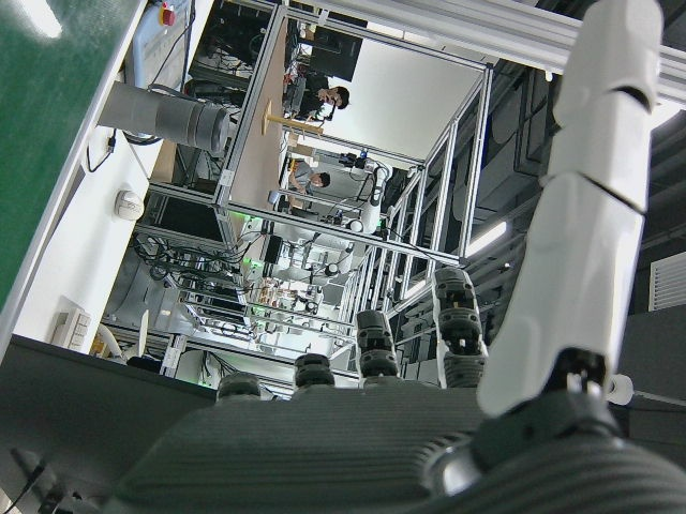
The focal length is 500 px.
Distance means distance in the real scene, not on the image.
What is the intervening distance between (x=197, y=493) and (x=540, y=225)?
3.49 inches

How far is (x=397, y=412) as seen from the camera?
0.380 ft

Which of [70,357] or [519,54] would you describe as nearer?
[70,357]

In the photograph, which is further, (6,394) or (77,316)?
(77,316)

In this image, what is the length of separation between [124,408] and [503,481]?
0.429 meters

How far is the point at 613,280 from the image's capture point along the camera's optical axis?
0.094m

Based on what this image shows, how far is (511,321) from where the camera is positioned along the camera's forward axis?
0.102 meters

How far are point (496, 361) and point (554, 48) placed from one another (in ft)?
1.875

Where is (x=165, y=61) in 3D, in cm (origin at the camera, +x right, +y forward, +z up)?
(-37.0, 102.6, 41.2)

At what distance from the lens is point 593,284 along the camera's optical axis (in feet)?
0.306

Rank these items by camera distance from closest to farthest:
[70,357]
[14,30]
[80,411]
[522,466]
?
1. [522,466]
2. [14,30]
3. [70,357]
4. [80,411]

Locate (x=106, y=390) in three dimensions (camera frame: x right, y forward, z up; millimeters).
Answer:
(-205, 428, -112)

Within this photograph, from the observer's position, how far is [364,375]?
25.0cm

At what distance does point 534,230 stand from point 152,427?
0.437 meters

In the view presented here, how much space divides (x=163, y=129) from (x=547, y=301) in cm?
81.1

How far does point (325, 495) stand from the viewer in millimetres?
95

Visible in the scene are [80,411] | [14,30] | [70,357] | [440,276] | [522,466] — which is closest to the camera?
[522,466]

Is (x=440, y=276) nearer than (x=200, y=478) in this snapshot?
No

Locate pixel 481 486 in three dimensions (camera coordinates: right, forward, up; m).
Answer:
(0.024, 0.088, -0.040)

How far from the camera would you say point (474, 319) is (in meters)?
0.220

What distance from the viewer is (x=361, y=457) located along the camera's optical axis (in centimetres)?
9.9

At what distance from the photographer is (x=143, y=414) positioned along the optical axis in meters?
0.440

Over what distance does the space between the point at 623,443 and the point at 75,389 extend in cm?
45.6
